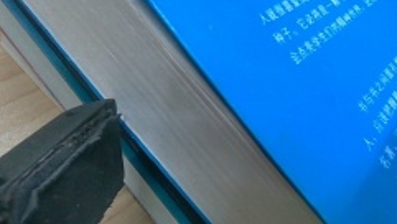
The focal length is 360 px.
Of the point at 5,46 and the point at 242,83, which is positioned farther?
the point at 5,46

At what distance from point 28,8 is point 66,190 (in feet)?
0.154

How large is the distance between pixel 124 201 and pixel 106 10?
10.5cm

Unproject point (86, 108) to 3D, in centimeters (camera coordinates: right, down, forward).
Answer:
(-2.4, -0.1, 8.4)

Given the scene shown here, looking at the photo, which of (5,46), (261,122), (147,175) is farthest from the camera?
(5,46)

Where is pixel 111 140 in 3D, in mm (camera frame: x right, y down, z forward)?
(-19, 6, 85)

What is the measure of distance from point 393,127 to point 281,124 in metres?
0.039

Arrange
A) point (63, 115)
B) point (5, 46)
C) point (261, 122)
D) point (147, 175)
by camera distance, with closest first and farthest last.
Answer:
point (261, 122), point (63, 115), point (147, 175), point (5, 46)

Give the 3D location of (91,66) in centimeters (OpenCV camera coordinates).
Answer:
(-2.4, -1.1, 8.6)

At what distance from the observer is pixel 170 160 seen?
0.269ft

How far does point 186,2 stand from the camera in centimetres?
6.5

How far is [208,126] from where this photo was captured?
0.218 feet

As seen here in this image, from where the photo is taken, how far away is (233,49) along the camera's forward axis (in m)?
0.065

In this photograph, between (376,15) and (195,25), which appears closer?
(195,25)

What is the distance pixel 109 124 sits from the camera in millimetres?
83

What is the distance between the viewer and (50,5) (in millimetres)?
84

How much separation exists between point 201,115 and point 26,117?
0.118 meters

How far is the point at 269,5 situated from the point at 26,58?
11.5cm

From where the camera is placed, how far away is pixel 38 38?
13.3 cm

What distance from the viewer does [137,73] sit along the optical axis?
0.075 meters

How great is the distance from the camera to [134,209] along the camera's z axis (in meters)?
0.158
